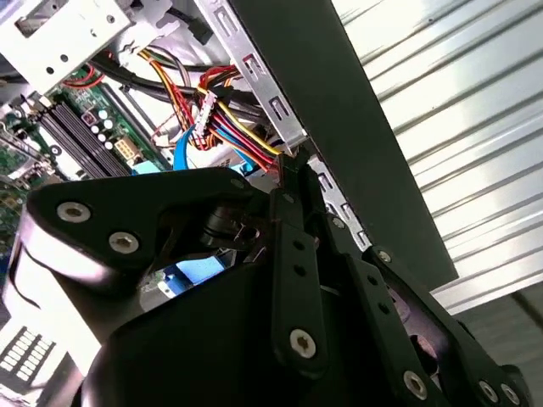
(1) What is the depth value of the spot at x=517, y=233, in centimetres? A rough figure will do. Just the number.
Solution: 41
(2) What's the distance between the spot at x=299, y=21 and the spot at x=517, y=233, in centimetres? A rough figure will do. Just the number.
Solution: 41
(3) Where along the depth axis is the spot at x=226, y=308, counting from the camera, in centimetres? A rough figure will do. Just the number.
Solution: 7
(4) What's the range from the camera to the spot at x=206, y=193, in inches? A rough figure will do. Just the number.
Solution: 4
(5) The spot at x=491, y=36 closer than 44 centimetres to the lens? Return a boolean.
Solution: true
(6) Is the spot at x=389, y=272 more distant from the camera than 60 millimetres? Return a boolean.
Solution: true
